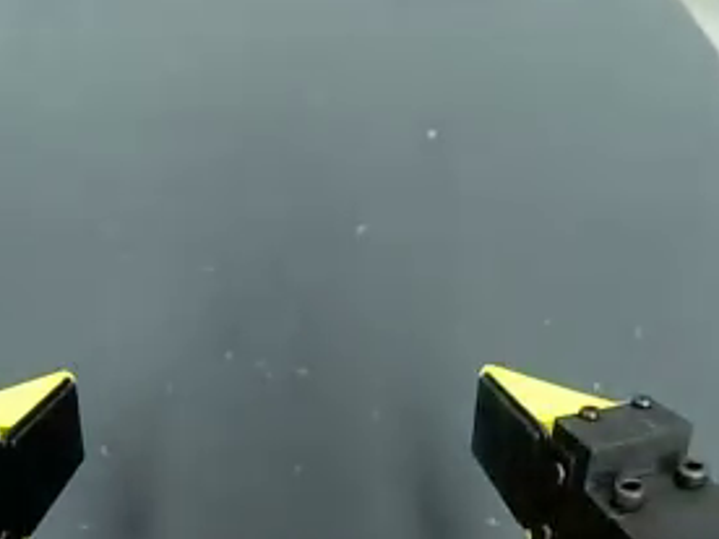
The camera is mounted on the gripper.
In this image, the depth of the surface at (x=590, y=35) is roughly 0.33 meters.
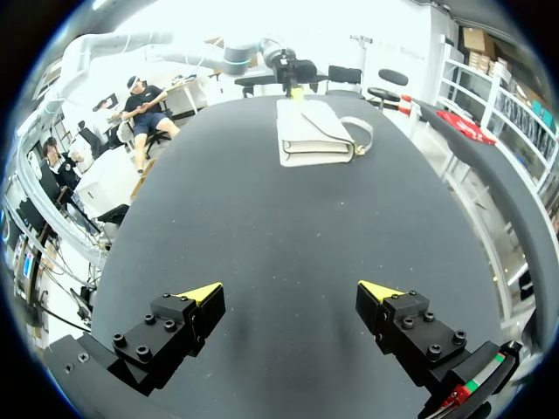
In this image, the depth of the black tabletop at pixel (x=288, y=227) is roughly 0.24 meters.
